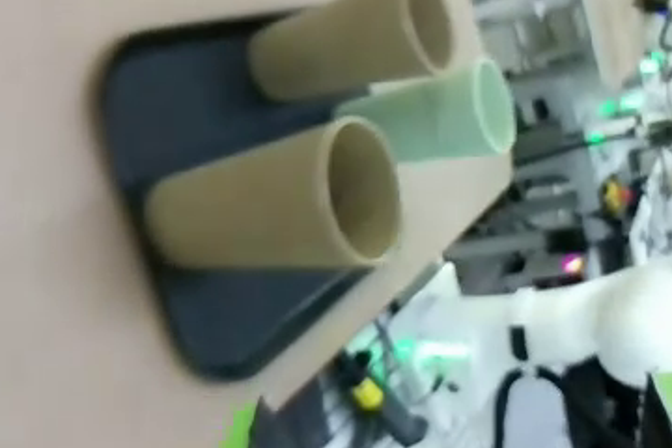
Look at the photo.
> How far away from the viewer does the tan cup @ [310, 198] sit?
36.2 cm
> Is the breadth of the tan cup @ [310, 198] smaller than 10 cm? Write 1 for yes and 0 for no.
1
